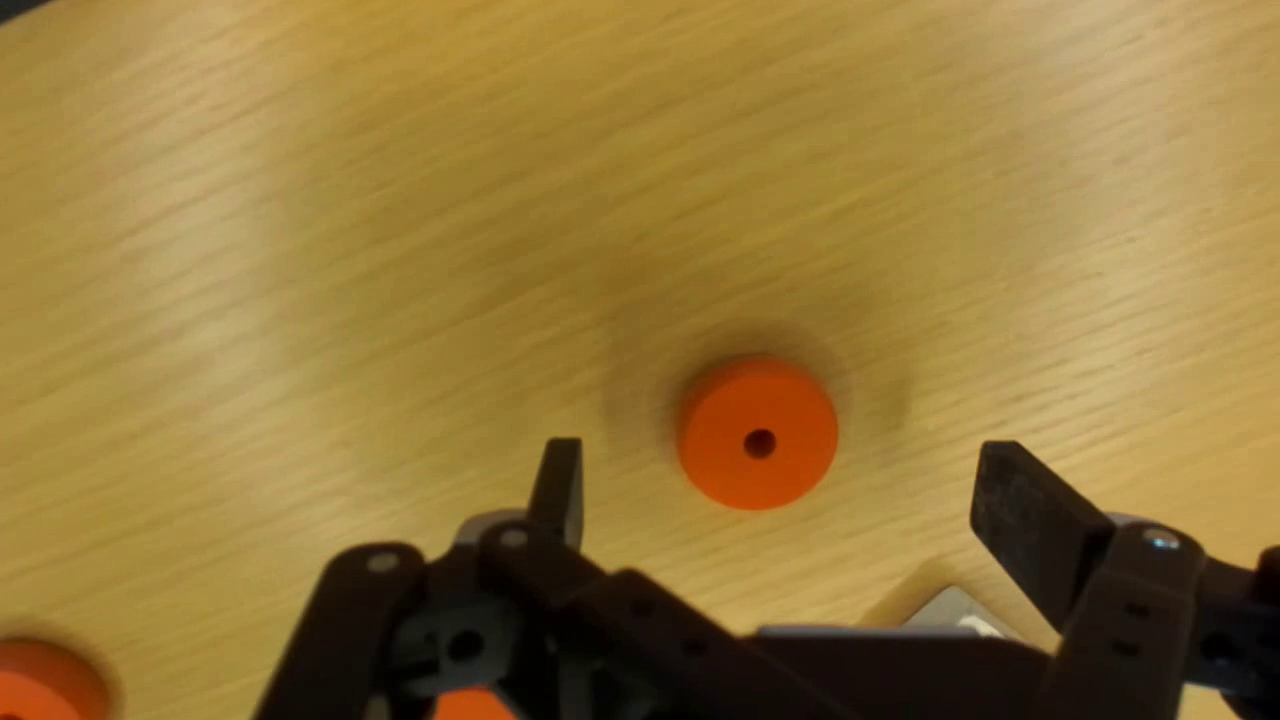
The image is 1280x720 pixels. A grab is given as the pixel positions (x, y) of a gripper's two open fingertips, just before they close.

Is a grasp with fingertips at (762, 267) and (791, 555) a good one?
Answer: Yes

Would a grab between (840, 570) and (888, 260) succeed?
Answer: No

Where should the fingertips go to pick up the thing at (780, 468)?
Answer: [[636, 469], [873, 383]]

